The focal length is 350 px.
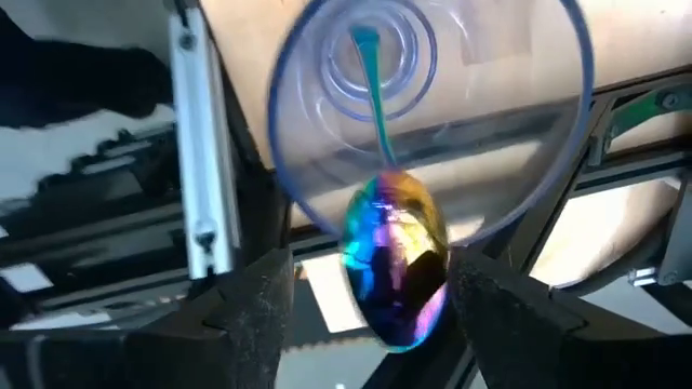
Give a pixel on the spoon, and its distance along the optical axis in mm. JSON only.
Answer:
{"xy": [395, 259], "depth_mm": 100}

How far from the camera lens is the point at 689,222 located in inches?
11.07

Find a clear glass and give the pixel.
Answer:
(433, 97)

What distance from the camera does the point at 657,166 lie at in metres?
0.254

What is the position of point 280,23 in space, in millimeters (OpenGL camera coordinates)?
(-37, 102, -204)

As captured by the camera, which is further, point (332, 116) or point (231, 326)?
point (332, 116)

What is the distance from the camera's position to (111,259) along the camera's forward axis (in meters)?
0.261

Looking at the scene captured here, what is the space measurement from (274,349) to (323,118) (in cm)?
17.5

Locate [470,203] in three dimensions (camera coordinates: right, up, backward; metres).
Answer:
(0.097, -0.005, -0.267)

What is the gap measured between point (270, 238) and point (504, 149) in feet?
0.558

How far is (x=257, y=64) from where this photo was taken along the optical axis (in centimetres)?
21.5

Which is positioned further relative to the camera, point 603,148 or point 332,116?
point 332,116

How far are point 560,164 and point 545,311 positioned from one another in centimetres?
13.8

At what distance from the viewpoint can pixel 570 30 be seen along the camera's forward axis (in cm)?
21.8

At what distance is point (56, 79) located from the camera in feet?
0.706

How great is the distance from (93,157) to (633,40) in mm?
372

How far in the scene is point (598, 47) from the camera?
22.5cm

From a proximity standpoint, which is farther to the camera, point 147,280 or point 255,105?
point 147,280

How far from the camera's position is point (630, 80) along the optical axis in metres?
0.239
